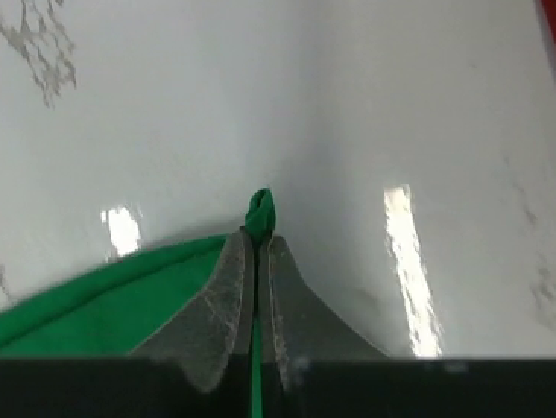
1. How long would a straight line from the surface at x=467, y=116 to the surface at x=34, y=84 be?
11.9 centimeters
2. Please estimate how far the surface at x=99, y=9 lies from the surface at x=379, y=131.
8.3 centimeters
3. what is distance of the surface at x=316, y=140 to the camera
16.2 centimeters
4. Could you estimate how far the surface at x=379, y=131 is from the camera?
16.0 centimeters
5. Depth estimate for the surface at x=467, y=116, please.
15.8 centimeters
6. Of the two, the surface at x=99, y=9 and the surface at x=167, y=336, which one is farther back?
the surface at x=99, y=9
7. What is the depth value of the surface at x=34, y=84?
16.2 centimeters
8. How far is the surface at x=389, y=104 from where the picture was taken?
15.9 centimeters
